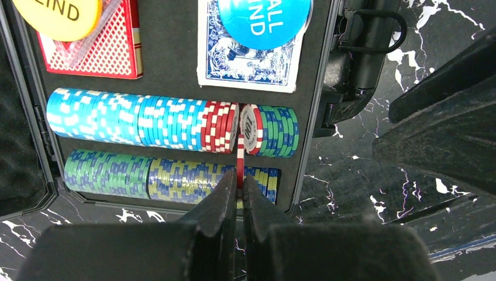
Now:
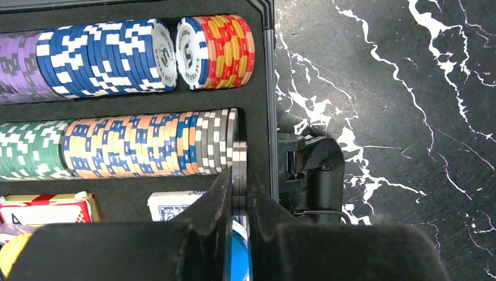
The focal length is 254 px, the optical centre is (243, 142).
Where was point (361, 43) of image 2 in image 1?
out of view
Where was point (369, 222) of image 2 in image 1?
[414, 59]
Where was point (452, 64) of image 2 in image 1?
out of view
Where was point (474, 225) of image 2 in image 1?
out of view
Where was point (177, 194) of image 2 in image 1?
out of view
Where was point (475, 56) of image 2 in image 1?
out of view
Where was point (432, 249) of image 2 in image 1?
on the gripper
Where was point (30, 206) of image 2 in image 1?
out of view
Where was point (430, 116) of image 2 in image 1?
out of view
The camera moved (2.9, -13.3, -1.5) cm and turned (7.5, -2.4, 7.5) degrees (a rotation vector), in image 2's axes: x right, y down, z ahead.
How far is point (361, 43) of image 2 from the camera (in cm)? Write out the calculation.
Match in image 1: out of view, so can't triangulate
Estimated depth ~ 18.1 cm
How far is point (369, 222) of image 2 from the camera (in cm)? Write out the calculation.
Match in image 1: (414, 59)
Lens distortion: small
With the camera's turn undone = (414, 59) rotated by (-7.5, 2.4, -7.5) degrees = (413, 71)
Disparity in y = 71 - 222 = -151 px
Pixels from centre = 71 - 142 = -71 px
Depth = (focal length * move down - pixels from centre * move ahead) / disparity = (254 * (-13.3) - (-71) * (-1.5)) / (-151) = (-3378.2 - 106.5) / (-151) = -3484.7 / (-151) = 23.1 cm
